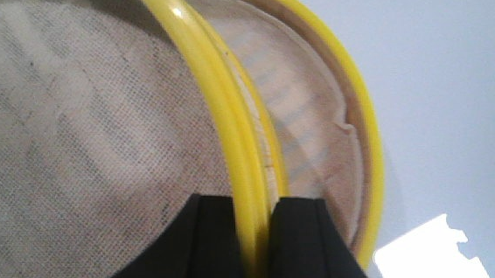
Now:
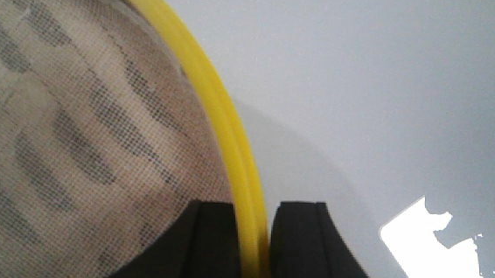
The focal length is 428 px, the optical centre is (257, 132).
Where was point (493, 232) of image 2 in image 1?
out of view
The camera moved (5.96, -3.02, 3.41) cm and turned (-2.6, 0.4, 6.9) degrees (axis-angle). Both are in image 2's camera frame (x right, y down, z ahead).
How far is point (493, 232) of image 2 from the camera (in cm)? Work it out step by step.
Match in image 1: out of view, so can't triangulate
Depth by eye ≈ 23.7 cm
